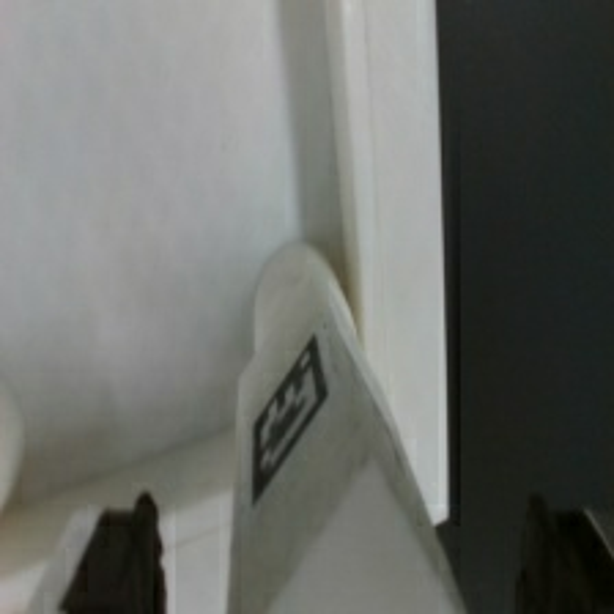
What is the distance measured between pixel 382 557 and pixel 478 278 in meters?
0.121

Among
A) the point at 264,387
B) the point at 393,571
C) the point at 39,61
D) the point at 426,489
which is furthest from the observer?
the point at 426,489

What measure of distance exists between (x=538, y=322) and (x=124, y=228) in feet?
0.528

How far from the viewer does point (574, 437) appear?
0.193 metres

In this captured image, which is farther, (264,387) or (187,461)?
(187,461)

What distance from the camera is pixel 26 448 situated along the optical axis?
0.151 meters

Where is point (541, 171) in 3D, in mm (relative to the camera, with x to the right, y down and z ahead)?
(89, -28, 168)

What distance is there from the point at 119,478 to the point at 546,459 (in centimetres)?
17.7

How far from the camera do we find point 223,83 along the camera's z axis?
5.55 inches

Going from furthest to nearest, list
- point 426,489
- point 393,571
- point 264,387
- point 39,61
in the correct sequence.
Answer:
point 426,489
point 39,61
point 264,387
point 393,571

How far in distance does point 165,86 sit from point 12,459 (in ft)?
0.286

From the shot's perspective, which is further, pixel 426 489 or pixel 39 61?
pixel 426 489

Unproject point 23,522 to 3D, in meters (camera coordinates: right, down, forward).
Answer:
(-0.099, 0.042, 0.148)

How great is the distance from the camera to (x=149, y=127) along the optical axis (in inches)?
5.50

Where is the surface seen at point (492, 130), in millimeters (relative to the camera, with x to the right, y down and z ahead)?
(67, -36, 161)

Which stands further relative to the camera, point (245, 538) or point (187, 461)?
point (187, 461)

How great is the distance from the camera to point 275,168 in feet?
0.486

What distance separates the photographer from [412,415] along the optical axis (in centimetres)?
14.6

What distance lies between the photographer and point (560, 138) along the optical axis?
167 mm

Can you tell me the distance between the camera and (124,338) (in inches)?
5.91

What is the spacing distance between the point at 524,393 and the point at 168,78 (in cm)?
15.7

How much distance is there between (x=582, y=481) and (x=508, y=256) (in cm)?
7.7

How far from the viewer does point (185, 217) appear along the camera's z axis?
0.480 feet
